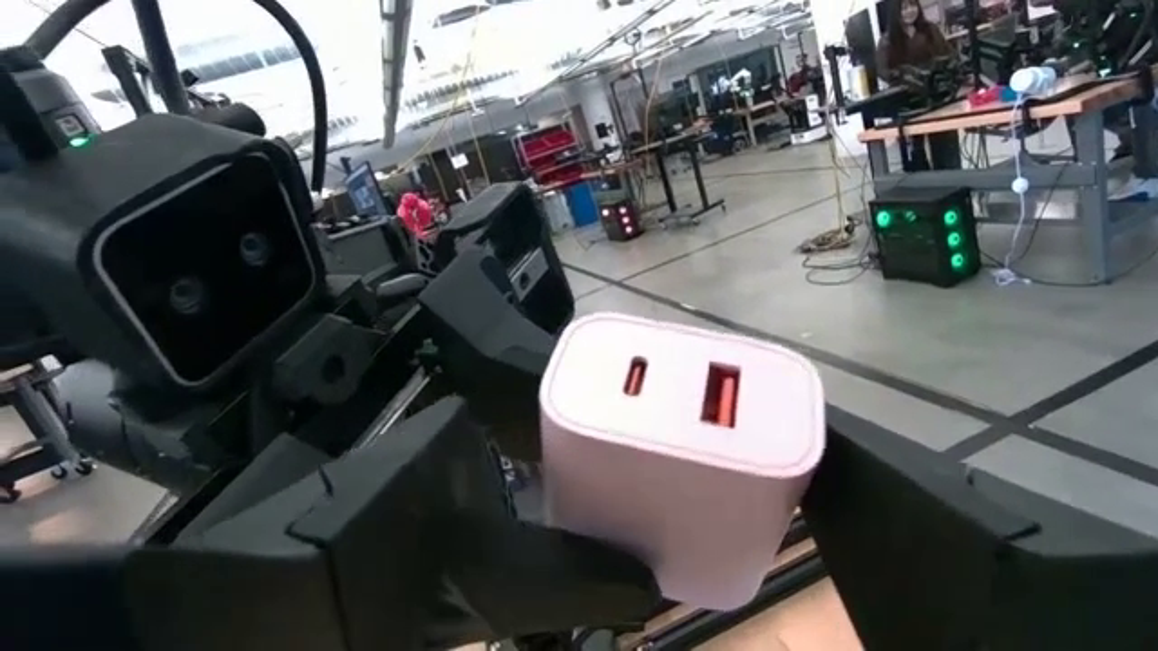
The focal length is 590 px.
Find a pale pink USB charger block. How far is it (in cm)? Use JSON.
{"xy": [681, 405], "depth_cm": 8.7}
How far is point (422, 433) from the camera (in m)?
0.09
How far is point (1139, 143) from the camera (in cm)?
267.6
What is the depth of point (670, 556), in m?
0.10
